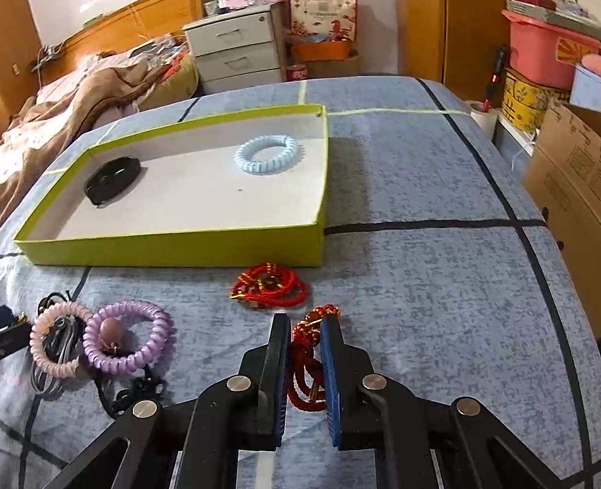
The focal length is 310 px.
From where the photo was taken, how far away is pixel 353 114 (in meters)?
0.285

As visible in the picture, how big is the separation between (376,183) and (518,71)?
0.915 meters

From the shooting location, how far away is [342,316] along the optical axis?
14.6 cm

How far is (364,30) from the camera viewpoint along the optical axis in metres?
1.358

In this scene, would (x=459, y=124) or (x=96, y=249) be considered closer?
(x=96, y=249)

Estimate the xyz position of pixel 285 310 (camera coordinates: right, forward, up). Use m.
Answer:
(-0.007, 0.153, -0.034)

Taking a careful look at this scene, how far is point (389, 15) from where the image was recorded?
1.268 metres

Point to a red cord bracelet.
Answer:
(304, 363)

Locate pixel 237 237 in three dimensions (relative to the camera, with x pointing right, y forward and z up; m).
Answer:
(-0.032, 0.152, 0.004)

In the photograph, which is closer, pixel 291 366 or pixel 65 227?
pixel 291 366

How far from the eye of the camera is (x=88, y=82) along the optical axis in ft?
2.541

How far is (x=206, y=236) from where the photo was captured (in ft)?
0.503

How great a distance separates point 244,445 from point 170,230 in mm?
172

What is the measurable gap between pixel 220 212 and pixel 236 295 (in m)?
0.075

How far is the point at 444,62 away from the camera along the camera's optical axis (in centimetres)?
79.4

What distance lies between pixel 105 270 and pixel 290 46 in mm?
1502

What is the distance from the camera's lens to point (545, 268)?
5.56 inches

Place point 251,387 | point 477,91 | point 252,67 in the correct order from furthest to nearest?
point 252,67 → point 477,91 → point 251,387
